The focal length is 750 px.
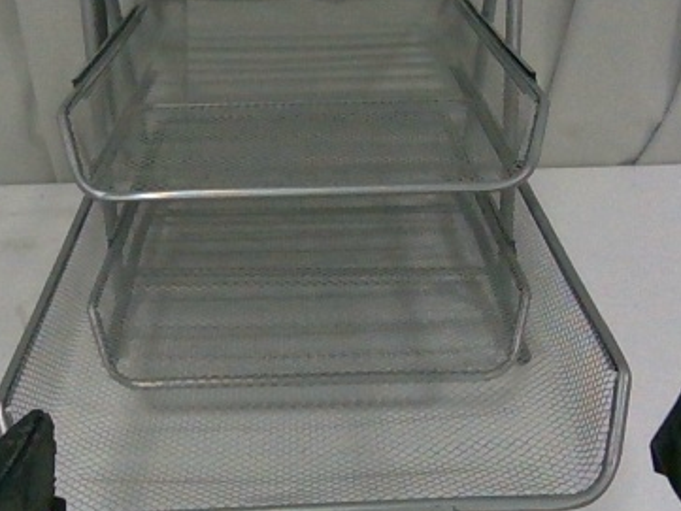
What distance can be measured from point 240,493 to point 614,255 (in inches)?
17.20

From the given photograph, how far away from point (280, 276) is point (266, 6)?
243 millimetres

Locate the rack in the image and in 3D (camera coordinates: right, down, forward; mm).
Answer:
(308,189), at (-16, -33, 373)

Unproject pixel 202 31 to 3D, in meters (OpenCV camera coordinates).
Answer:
(-0.124, -0.201, 0.662)

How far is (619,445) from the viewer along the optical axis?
30.8 cm

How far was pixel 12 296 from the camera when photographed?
575mm

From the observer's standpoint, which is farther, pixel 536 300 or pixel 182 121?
pixel 182 121

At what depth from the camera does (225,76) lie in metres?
0.688

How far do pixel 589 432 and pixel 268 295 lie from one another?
1.012 feet

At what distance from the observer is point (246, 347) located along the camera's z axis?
527 mm

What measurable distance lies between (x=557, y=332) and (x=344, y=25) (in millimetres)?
397

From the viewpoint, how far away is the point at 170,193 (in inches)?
14.49

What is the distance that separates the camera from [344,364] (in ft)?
1.696

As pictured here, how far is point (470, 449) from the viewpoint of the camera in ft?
1.102

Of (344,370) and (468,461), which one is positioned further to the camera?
(344,370)

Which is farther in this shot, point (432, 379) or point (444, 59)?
point (444, 59)

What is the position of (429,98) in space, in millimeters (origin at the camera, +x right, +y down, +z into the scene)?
(82, -147, 715)

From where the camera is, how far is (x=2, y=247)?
24.84 inches
